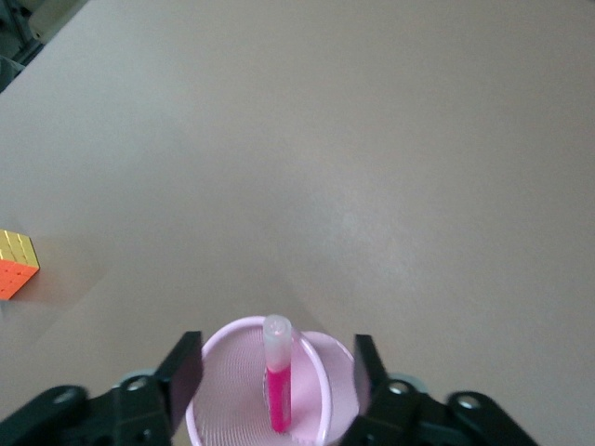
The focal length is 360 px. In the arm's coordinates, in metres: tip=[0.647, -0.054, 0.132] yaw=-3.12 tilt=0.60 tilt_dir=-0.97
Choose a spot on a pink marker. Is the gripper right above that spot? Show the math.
Pink marker: pixel (277, 325)
Where the gripper would land: (320, 367)
Error right in the image ≈ -0.008 m
Error up in the image ≈ 0.019 m
Image right, in the arm's axes = (cos(yaw), sin(yaw)) = (cos(-3.12), sin(-3.12)) = (-1.000, -0.022)
Image up, in the arm's axes = (-sin(yaw), cos(yaw)) = (0.022, -1.000)
Move = error right × image right + error up × image up = -0.008 × (-1.000, -0.022) + 0.019 × (0.022, -1.000) = (0.008, -0.019) m
New position = tip + move = (0.647, -0.054) + (0.008, -0.019) = (0.655, -0.073) m
Length of the move = √(0.008² + (-0.019)²) = 0.021 m
Lined up (within 0.02 m)? 0.021 ≥ 0.02, so no
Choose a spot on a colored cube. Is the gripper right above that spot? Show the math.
Colored cube: pixel (19, 265)
Where the gripper would land: (320, 367)
Error right in the image ≈ -0.381 m
Error up in the image ≈ 0.122 m
Image right, in the arm's axes = (cos(yaw), sin(yaw)) = (cos(-3.12), sin(-3.12)) = (-1.000, -0.022)
Image up, in the arm's axes = (-sin(yaw), cos(yaw)) = (0.022, -1.000)
Move = error right × image right + error up × image up = -0.381 × (-1.000, -0.022) + 0.122 × (0.022, -1.000) = (0.384, -0.114) m
New position = tip + move = (0.647, -0.054) + (0.384, -0.114) = (1.031, -0.168) m
Length of the move = √(0.384² + (-0.114)²) = 0.401 m
Lined up (within 0.02 m)? 0.401 ≥ 0.02, so no
